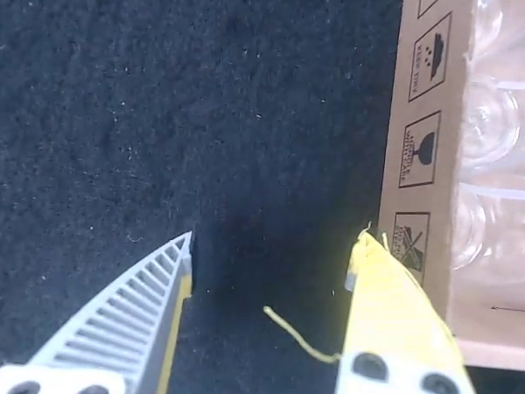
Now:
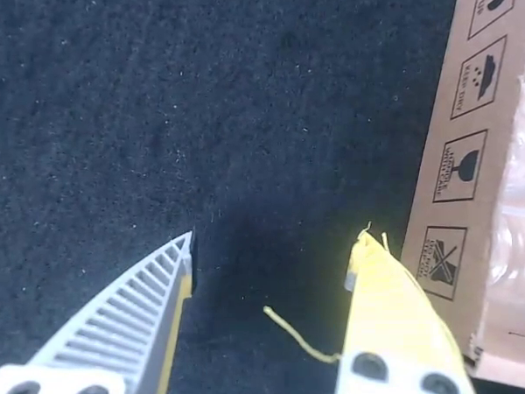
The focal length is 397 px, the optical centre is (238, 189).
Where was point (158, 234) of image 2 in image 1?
[117, 234]
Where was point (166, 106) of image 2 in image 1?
[114, 103]
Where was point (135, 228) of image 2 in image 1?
[92, 230]
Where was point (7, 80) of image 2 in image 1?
out of view
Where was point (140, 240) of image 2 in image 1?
[98, 242]
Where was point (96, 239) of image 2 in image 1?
[53, 244]
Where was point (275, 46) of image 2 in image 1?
[221, 33]
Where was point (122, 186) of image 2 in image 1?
[76, 189]
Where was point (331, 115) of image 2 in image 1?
[283, 99]
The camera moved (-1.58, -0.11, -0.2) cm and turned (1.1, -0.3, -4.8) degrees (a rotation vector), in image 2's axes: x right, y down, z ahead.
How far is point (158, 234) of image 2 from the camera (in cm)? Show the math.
Same point in image 1: (117, 234)
Lens distortion: small
Without the rotation = (117, 234) rotated by (-1.1, 0.3, 4.8) degrees = (115, 231)
Shift in x = 115 - 158 = -43 px
Pixels from centre = 115 - 238 = -123 px
Depth = (focal length * move right - pixels from centre * move ahead) / shift = (397 * (-1.58) - (-123) * (-0.2)) / (-43) = (-627.26 - 24.6) / (-43) = -651.86 / (-43) = 15.2 cm
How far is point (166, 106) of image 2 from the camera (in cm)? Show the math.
Same point in image 1: (114, 103)
Lens distortion: small
Without the rotation = (114, 103) rotated by (-1.1, 0.3, 4.8) degrees = (124, 101)
Shift in x = 124 - 166 = -42 px
Pixels from centre = 124 - 238 = -114 px
Depth = (focal length * move right - pixels from centre * move ahead) / shift = (397 * (-1.58) - (-114) * (-0.2)) / (-42) = (-627.26 - 22.8) / (-42) = -650.06 / (-42) = 15.5 cm
